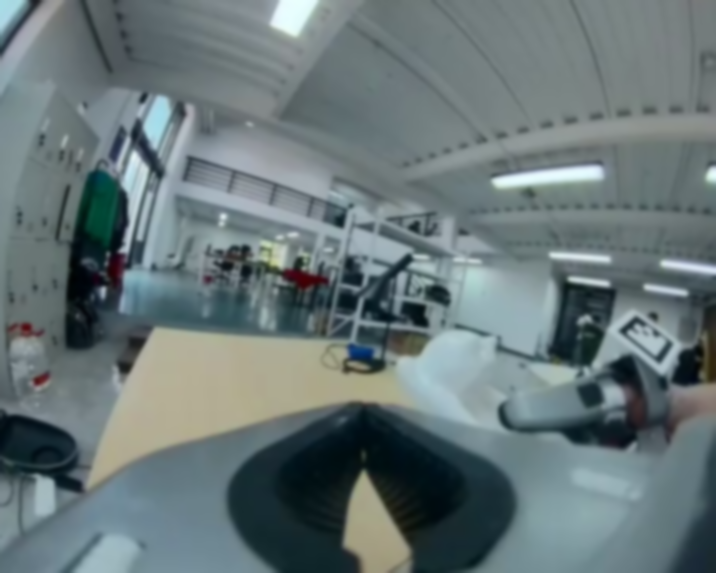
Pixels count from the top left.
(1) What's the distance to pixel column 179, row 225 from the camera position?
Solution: 5.54 m
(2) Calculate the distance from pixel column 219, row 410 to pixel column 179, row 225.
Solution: 7.14 m
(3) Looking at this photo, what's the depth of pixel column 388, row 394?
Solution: 0.73 m
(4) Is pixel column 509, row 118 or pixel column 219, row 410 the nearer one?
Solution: pixel column 219, row 410
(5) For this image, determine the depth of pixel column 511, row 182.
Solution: 2.07 m
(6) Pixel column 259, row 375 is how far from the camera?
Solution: 0.67 m
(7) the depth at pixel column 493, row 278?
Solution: 5.61 m
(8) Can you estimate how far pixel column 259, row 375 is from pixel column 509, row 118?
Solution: 2.58 m
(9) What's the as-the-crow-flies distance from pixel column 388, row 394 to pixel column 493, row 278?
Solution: 5.97 m
